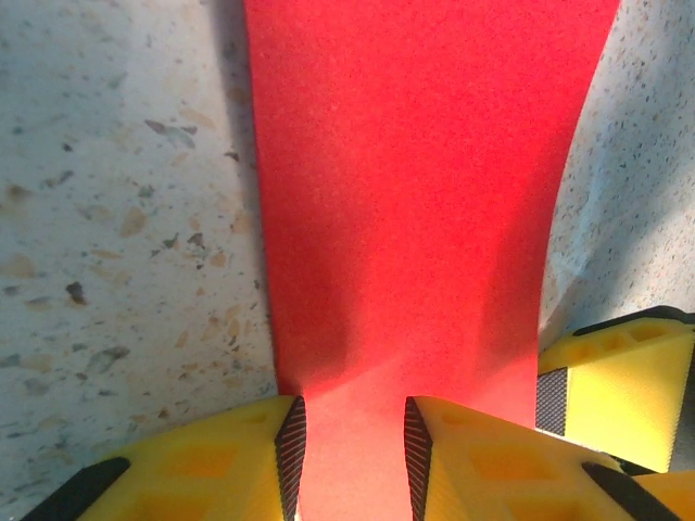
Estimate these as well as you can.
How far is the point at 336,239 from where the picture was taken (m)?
0.082 m or so.
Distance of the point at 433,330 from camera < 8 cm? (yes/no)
No.
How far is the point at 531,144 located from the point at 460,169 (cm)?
Estimated: 2.7 cm.
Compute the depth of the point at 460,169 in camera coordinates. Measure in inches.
The point at 460,169 sits about 3.8 in away.
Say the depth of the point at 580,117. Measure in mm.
121 mm from the camera.
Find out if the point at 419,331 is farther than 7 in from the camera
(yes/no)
No.
